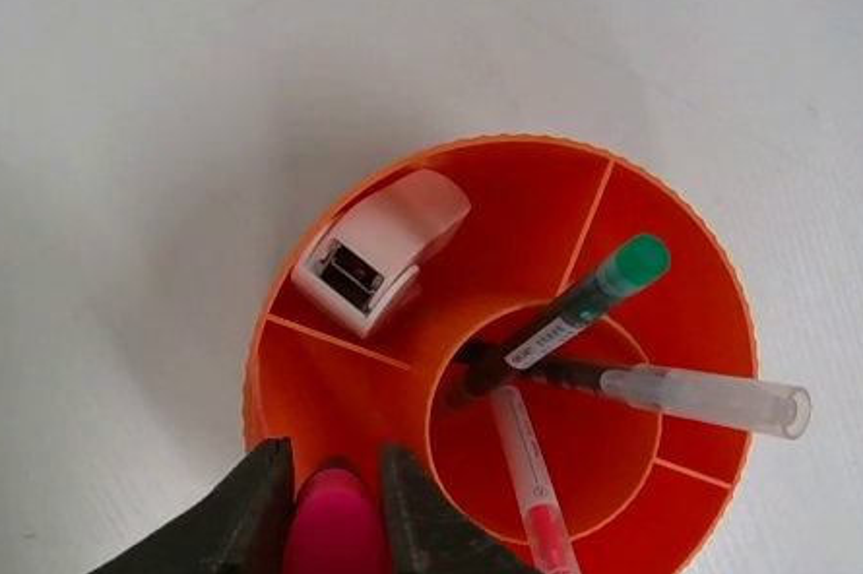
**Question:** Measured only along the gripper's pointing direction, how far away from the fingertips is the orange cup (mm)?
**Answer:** About 17 mm

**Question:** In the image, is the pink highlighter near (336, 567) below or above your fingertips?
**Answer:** Below

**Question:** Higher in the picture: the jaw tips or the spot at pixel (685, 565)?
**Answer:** The jaw tips

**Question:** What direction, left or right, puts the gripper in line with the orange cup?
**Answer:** Right

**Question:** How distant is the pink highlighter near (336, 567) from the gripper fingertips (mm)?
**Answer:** About 37 mm

